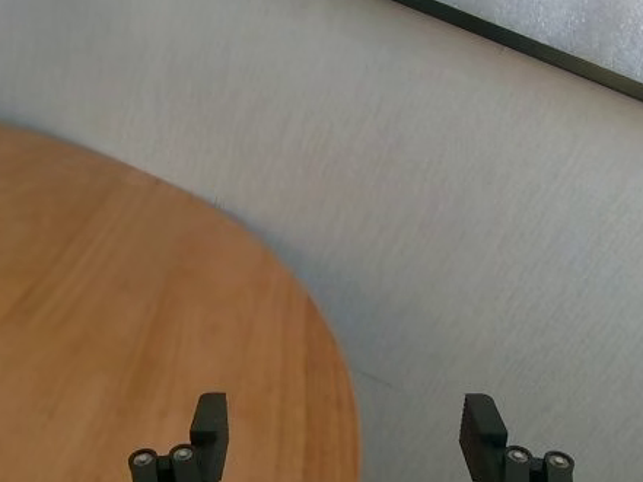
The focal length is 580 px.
**How far is the spot at <446, 377> located from the spot at <369, 245> (inches)? Round it.**
approx 7 in

**Camera distance of the spot at <61, 472> (inches)? Round it.**
The spot at <61, 472> sits about 11 in away.

**Estimate the distance from the camera to the spot at <369, 245>. Use inches. Round it.**
Close to 22 in.

